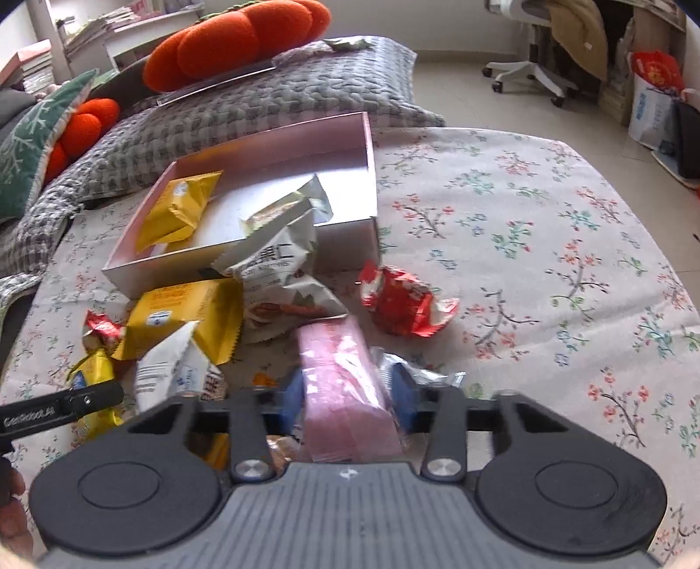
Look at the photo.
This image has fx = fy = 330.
- camera-nearest of the floral cloth at column 546, row 244 and the spot at pixel column 313, row 164: The floral cloth at column 546, row 244
- camera-nearest of the spot at pixel column 539, row 289 and the spot at pixel column 241, row 208: The spot at pixel column 539, row 289
- camera-nearest of the spot at pixel column 404, row 65 and the spot at pixel column 358, row 342: The spot at pixel column 358, row 342
